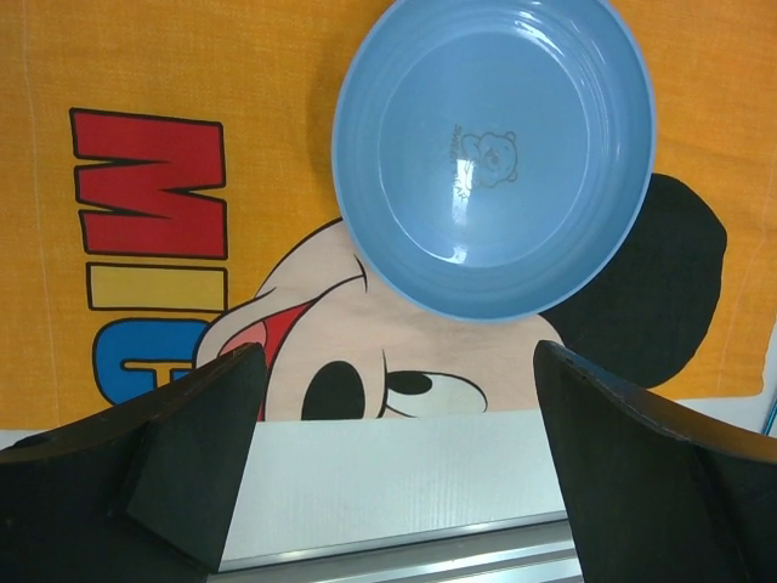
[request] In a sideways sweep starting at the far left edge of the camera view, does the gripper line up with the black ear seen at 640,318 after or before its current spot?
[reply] after
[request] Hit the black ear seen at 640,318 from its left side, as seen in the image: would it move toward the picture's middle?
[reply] no
